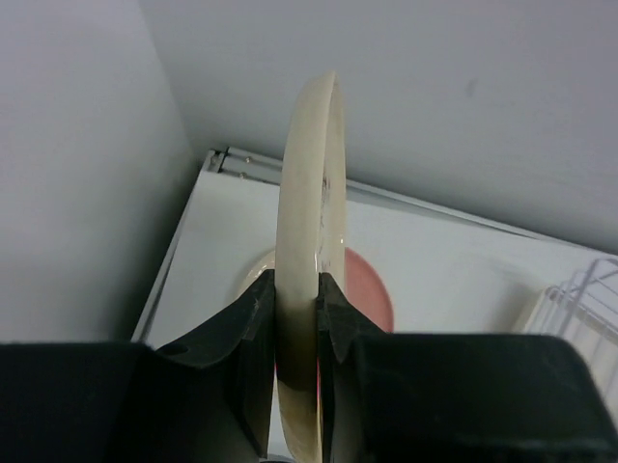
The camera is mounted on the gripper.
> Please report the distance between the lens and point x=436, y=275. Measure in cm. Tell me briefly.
Point x=436, y=275 is at a depth of 54.1 centimeters.
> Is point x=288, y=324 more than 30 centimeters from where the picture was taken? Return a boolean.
False
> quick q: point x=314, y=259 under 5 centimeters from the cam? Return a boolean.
False
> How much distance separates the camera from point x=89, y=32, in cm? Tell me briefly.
In camera coordinates, point x=89, y=32 has a depth of 34.2 centimeters.
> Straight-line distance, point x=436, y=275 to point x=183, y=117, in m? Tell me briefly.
The estimated distance from point x=183, y=117 to point x=436, y=275 is 0.449 meters.
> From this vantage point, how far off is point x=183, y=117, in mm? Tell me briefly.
Point x=183, y=117 lies at roughly 581 millimeters from the camera.
